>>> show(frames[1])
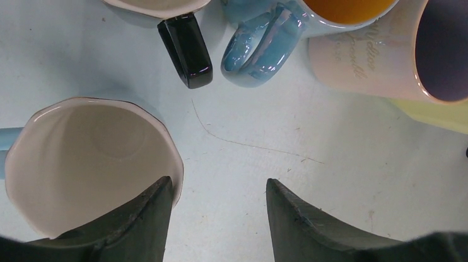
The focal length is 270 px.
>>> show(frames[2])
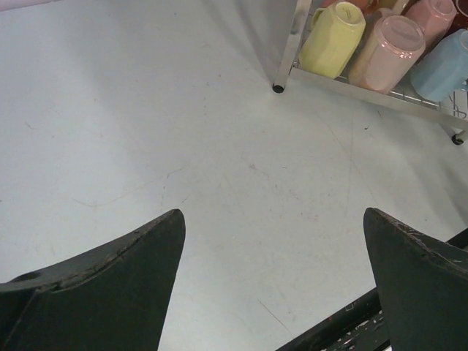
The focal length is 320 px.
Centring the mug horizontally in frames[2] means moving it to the left.
